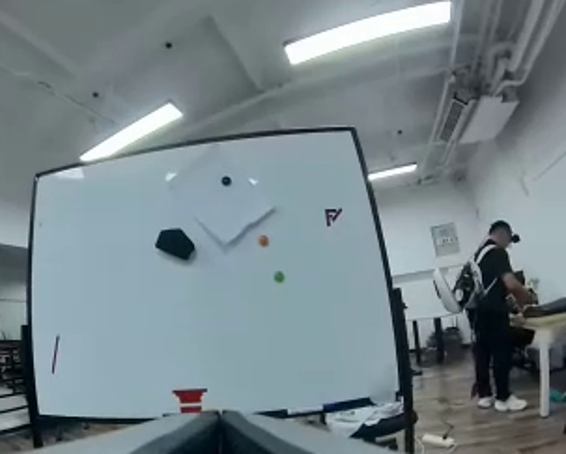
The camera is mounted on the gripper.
Operator: Tell me the distance from the viewpoint to the red stroke near (55, 359). Use a full sentence.
Robot: The red stroke near (55, 359) is at a depth of 0.64 m.
